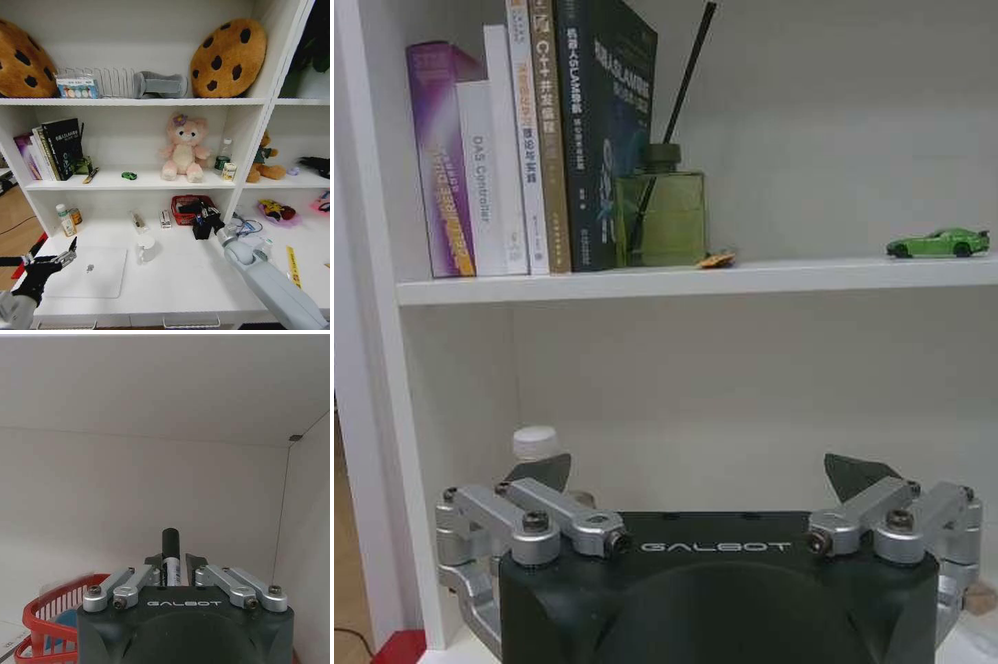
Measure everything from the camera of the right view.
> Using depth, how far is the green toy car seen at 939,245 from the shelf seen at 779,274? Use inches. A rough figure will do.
roughly 6 in
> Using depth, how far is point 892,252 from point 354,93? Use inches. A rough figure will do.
roughly 18 in
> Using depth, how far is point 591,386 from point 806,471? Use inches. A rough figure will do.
roughly 12 in
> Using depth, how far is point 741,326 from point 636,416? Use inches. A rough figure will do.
roughly 7 in
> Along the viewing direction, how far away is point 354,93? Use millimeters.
roughly 425 mm
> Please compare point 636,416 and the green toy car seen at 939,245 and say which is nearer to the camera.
the green toy car seen at 939,245
